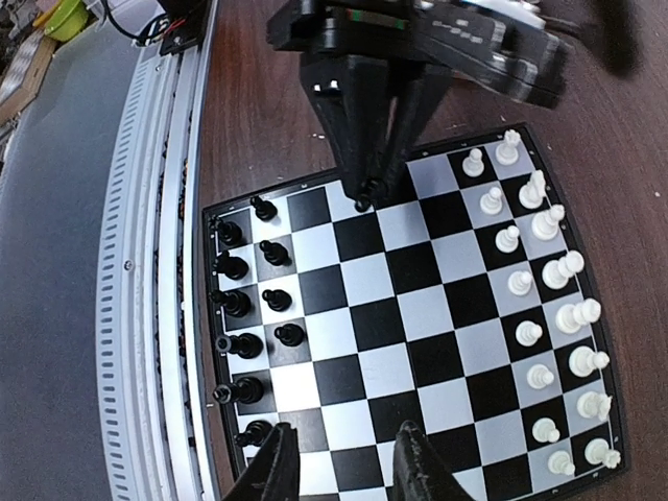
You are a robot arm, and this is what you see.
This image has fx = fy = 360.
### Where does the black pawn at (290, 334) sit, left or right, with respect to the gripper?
left

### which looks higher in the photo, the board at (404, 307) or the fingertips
the board at (404, 307)

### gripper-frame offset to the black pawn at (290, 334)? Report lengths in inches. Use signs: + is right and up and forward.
[-1.4, -2.3, +4.9]

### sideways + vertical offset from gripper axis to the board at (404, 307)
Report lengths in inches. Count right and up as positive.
[+1.6, -1.6]

